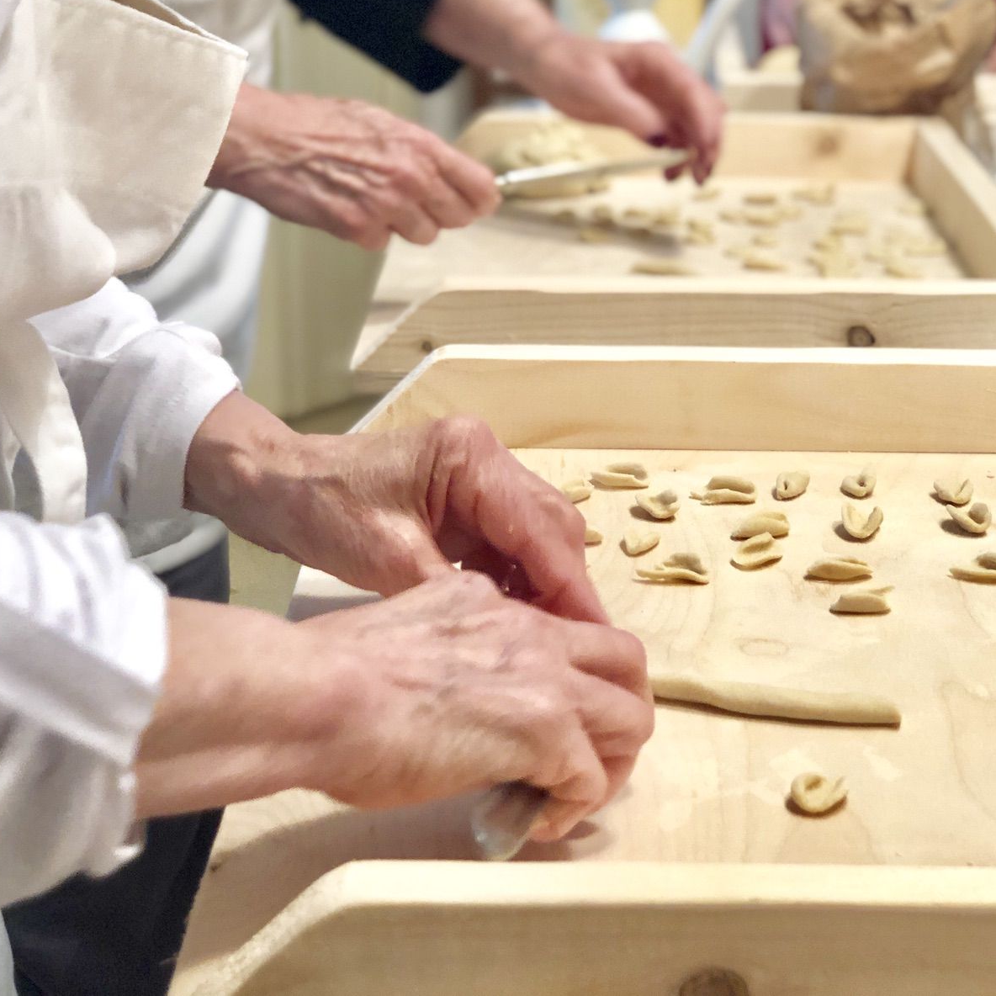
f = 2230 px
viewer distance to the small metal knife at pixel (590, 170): 1.37m
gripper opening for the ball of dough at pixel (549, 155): 0.07m
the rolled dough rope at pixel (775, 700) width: 0.01m
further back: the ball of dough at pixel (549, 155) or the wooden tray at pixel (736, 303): the ball of dough
